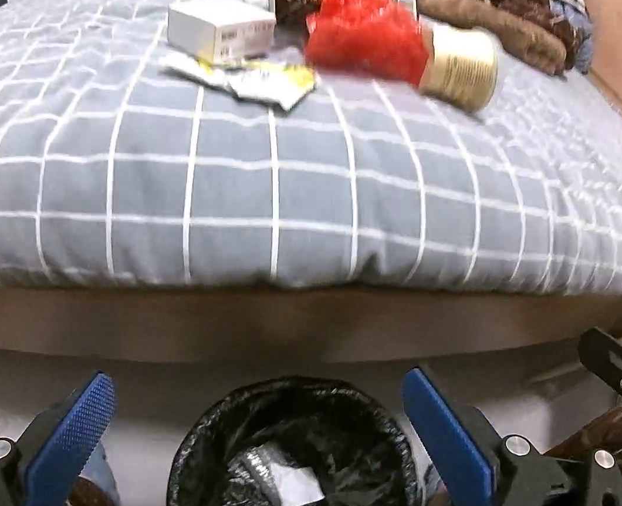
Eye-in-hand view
Now determine: the spot at column 192, row 471 or the spot at column 362, row 256, which is farther from the camera?
Answer: The spot at column 192, row 471.
Based on this photo, what's the distance between the spot at column 243, row 196 and the spot at column 60, row 425?
Answer: 152 mm.
So how far away from us is the spot at column 243, row 196 in this picture?
Answer: 196 mm.
I want the depth gap: how far behind the spot at column 60, row 425 is the spot at column 257, row 100?
Answer: 160 mm.
Tell me how much more distant the spot at column 40, row 357 is than the spot at column 358, row 208.
Answer: 320 mm.
Checking: how far is the spot at column 257, row 100 from the spot at column 358, row 208?
Answer: 99 mm.
